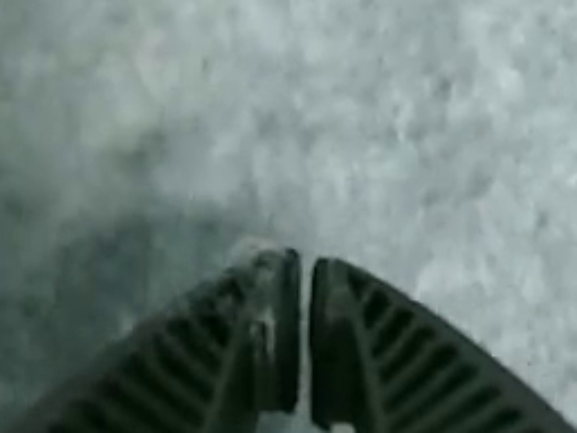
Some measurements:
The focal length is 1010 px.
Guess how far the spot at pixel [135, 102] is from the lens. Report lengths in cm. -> approximately 14.9 centimetres
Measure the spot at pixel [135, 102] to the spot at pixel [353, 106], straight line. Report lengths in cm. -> approximately 3.2 centimetres
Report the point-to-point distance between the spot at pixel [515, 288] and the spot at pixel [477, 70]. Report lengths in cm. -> approximately 3.1 centimetres
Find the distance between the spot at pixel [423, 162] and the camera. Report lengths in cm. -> approximately 14.0 centimetres
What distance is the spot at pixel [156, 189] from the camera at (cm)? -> approximately 14.6 centimetres
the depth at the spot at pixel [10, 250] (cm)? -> approximately 14.9 centimetres
